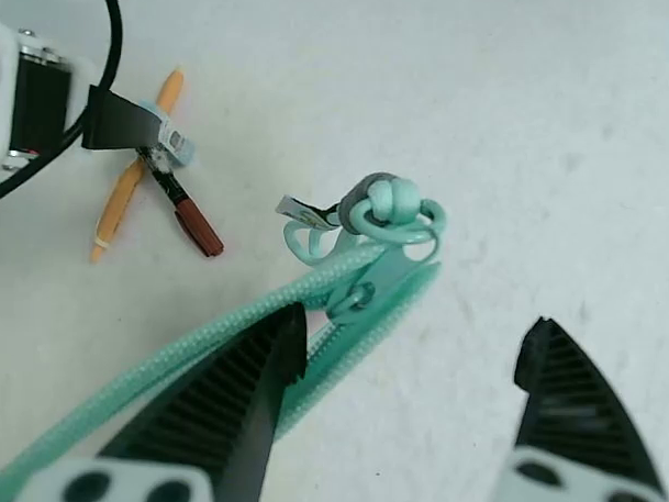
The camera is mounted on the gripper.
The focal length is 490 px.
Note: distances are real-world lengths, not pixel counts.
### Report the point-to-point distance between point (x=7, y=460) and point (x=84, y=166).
19.1cm.

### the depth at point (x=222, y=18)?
34.5cm.

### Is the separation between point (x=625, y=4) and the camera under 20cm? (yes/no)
No.

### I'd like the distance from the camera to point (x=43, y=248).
32.7cm.

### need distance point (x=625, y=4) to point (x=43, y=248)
42.3cm.

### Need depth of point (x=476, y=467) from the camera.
29.8cm.

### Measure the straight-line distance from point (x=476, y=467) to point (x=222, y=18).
33.7cm.

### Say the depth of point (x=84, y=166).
33.4cm.

